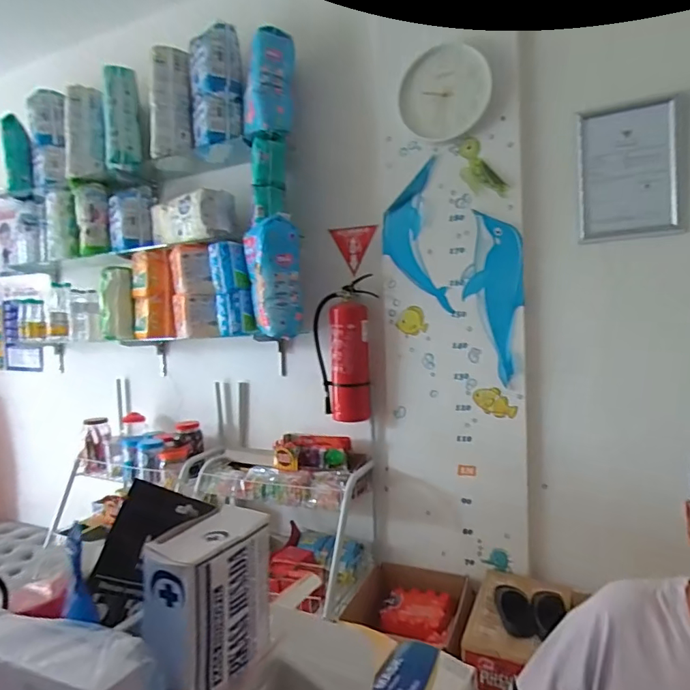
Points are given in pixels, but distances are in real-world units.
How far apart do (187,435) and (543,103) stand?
1.649 metres

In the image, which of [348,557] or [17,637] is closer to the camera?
[17,637]

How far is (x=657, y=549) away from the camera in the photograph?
4.062 ft

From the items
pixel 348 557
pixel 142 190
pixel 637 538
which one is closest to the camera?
pixel 637 538

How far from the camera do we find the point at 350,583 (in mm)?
1498

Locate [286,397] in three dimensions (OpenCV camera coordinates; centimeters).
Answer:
(-22.0, 19.7, 181.0)

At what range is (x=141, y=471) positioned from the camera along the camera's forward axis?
173.6cm

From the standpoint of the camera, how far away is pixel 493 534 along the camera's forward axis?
4.801 ft

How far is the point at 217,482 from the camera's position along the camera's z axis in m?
1.676

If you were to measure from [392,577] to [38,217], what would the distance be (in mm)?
2296

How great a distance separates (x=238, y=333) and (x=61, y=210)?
1169 millimetres

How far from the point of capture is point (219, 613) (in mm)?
239

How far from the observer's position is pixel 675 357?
128.7 centimetres

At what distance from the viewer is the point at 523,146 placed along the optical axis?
1461 millimetres

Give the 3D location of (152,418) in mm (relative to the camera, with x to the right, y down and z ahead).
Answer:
(-858, 327, 2134)

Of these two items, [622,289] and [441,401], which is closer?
[622,289]

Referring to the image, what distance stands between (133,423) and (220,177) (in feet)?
3.635

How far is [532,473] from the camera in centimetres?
143.3

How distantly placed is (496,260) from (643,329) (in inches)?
17.56

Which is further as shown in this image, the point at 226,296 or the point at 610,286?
the point at 226,296

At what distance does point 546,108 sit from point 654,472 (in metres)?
1.088

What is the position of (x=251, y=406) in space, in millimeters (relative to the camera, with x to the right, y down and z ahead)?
(-363, 240, 1866)

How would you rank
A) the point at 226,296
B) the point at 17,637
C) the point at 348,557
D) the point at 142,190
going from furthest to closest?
the point at 142,190 → the point at 226,296 → the point at 348,557 → the point at 17,637
